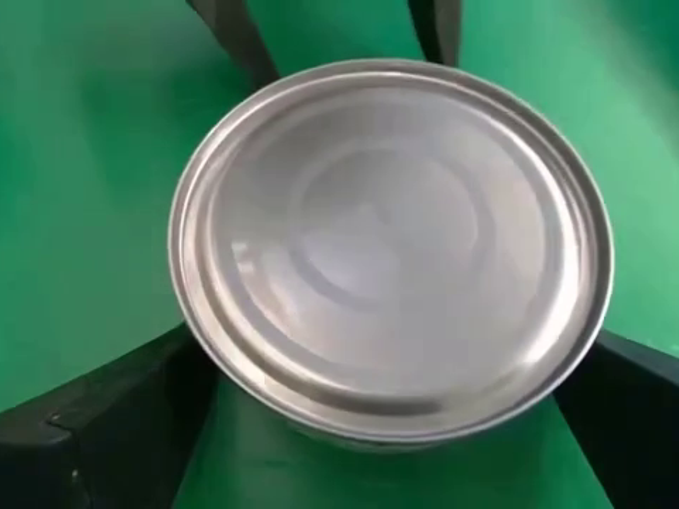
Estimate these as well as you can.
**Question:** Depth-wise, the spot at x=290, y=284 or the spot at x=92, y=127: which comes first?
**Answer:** spot at x=290, y=284

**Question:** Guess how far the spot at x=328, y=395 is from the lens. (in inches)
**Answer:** 3.1

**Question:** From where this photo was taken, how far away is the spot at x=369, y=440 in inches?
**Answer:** 3.0

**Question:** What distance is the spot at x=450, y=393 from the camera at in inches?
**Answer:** 3.1

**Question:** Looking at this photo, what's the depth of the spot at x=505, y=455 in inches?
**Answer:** 3.9

